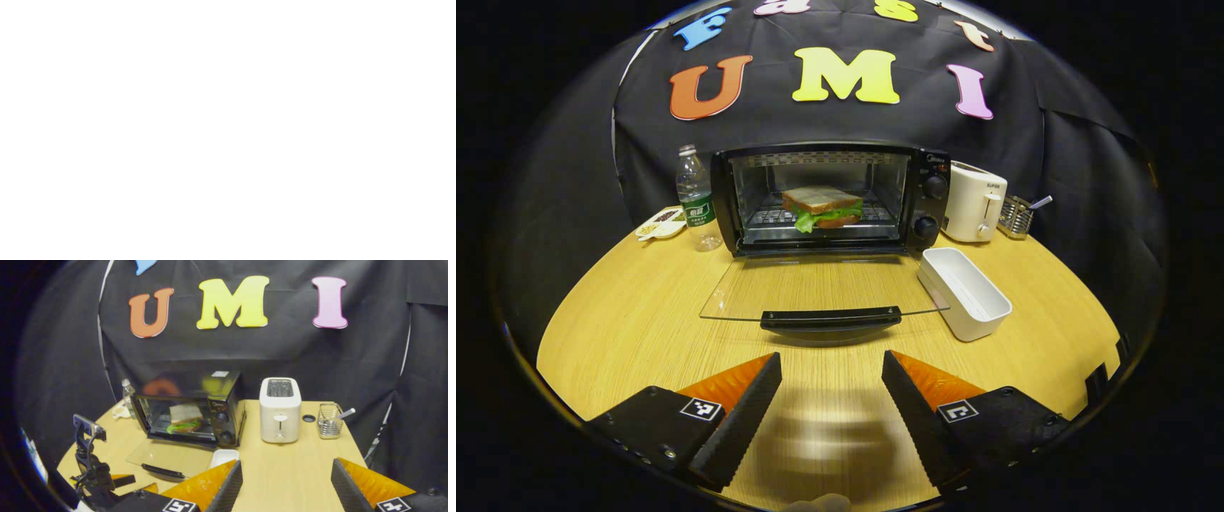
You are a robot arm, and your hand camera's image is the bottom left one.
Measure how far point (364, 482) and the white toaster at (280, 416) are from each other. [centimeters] Straight line: 38.5 centimeters.
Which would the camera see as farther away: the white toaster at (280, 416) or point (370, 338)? Probably point (370, 338).
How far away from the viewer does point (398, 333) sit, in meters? It's 0.507 meters away.
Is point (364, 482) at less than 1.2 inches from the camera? No
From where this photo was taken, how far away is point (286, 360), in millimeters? I'd estimate 774 millimeters.
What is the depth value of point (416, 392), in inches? I'd estimate 17.6 inches.
